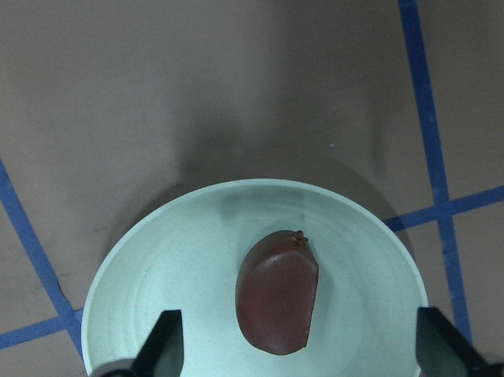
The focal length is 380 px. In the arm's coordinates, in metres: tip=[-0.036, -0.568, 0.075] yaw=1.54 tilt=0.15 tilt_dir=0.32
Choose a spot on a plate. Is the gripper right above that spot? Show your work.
Plate: pixel (177, 260)
Going straight down, the gripper lands at: (287, 275)
Error right in the picture ≈ -0.062 m
Error up in the picture ≈ -0.006 m, ignoring height (the point only appears above the landing spot because of the viewpoint)
Picture right, in the arm's axes = (cos(yaw), sin(yaw)) = (cos(1.54), sin(1.54)) = (0.031, 1.000)
Picture up, in the arm's axes = (-sin(yaw), cos(yaw)) = (-1.000, 0.031)
Move = error right · picture right + error up · picture up = -0.062 · (0.031, 1.000) + (-0.006) · (-1.000, 0.031) = (0.004, -0.062) m
Goal = tip + move = (-0.036, -0.568) + (0.004, -0.062) = (-0.032, -0.630) m
Distance to move = √(0.004² + (-0.062)²) = 0.062 m
Lined up (within 0.02 m)? 0.062 ≥ 0.02, so no
